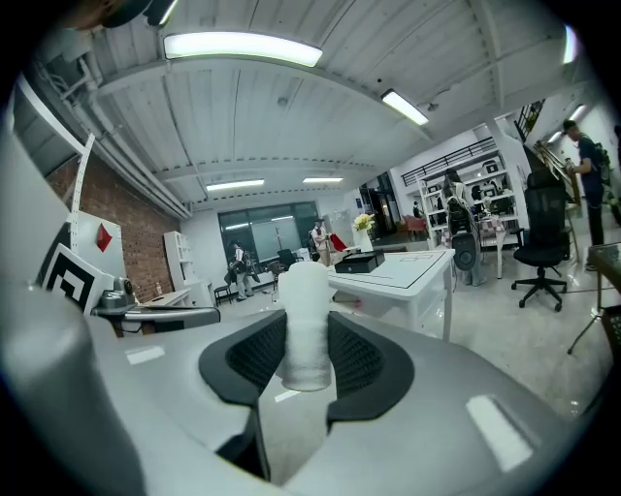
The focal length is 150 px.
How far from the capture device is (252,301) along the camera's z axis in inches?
121.44

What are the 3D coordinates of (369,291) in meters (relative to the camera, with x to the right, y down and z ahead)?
(0.243, 0.201, 0.562)

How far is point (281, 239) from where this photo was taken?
4922mm

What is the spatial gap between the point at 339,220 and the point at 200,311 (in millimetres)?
5260

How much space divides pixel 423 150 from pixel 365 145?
1.654 metres

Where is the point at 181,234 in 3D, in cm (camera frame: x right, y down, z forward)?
(-308.4, -18.2, 284.6)

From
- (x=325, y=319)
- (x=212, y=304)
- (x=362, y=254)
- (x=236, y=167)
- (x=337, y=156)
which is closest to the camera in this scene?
(x=325, y=319)

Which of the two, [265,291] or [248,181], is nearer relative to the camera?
[248,181]

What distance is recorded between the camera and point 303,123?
6.559 ft

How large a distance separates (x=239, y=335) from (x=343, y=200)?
579.0 centimetres

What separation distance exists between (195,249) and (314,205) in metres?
4.199

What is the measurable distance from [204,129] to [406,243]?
595.1 centimetres

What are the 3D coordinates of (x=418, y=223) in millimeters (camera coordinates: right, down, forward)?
(3776, -670, 4389)

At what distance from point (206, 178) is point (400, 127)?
4368 mm

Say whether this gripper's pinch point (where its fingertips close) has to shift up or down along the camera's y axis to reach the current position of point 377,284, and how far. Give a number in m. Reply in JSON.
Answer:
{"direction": "down", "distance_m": 0.125}

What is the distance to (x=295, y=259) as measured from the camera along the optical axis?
14.097 feet

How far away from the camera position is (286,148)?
2.590 meters

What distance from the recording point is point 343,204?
5410 millimetres

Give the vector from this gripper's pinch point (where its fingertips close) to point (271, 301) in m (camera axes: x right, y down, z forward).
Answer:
(-0.810, 1.191, 2.771)

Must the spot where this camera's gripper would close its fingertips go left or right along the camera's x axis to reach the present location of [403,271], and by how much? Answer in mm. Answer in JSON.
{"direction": "right", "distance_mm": 446}

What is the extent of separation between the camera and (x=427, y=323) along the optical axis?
0.518 metres

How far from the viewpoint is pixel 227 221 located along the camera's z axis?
4342mm

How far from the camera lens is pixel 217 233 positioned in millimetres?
4009

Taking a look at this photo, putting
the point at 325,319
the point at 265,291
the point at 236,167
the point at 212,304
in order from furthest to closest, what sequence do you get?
the point at 265,291, the point at 212,304, the point at 236,167, the point at 325,319

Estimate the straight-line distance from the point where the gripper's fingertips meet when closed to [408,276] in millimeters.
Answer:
613

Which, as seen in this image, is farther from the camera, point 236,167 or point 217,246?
point 217,246
